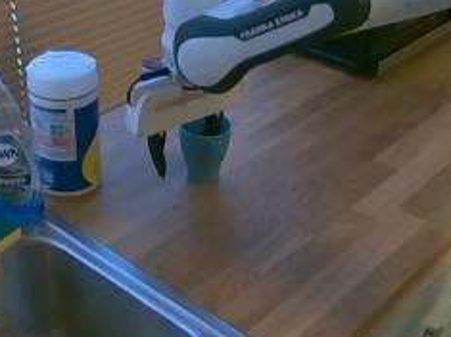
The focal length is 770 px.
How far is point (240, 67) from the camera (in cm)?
90.2
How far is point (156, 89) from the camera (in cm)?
107.1
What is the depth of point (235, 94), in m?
1.158
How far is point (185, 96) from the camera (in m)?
1.109
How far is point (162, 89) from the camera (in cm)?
107.4
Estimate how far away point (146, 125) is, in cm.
109.5
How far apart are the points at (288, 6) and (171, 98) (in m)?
0.293
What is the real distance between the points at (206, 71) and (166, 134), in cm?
23.1
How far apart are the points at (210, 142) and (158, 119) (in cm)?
13.3
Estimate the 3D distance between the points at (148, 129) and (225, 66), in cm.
22.2
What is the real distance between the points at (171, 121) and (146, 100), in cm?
6.7
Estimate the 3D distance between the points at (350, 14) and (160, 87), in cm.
33.0
